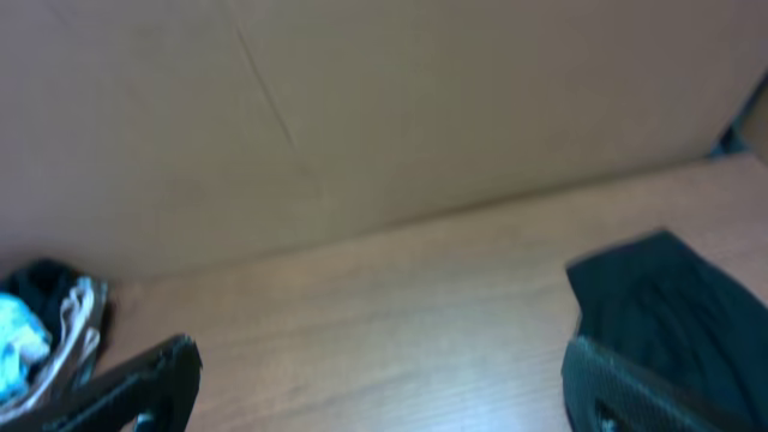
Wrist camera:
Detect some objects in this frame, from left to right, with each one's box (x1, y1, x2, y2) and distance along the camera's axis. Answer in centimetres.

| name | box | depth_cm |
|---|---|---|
| black cloth | [0, 259, 80, 350] | 65.0 |
| black cloth | [568, 232, 768, 427] | 50.7 |

